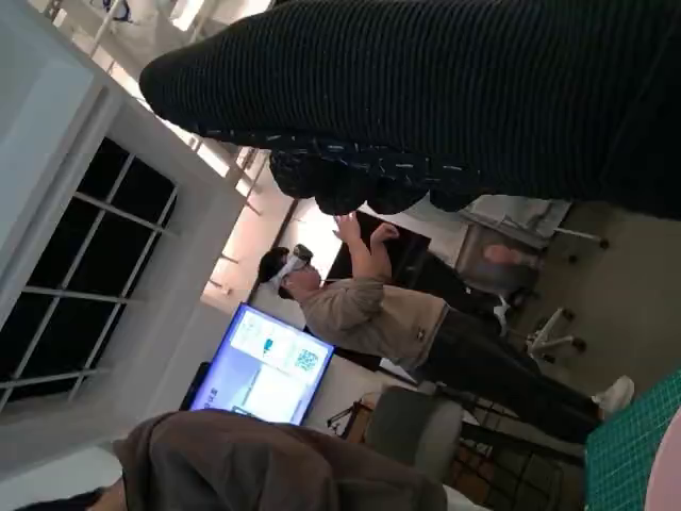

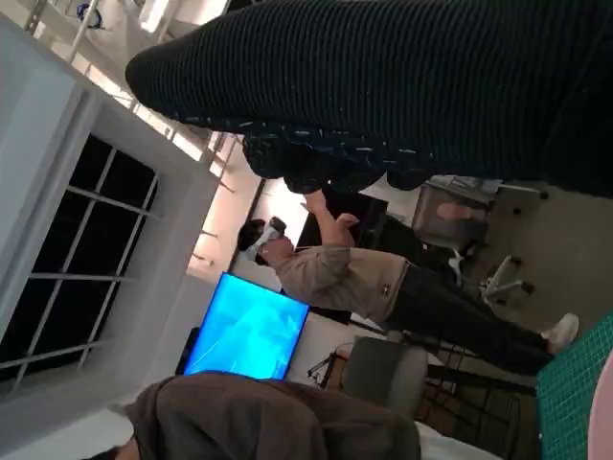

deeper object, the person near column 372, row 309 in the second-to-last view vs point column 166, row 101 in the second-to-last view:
the person near column 372, row 309 in the second-to-last view
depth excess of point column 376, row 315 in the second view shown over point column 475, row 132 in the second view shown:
1340 millimetres
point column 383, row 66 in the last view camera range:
69 millimetres
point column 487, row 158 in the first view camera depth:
67 millimetres
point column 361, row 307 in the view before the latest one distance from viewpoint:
1345 millimetres
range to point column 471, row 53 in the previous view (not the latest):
62 millimetres
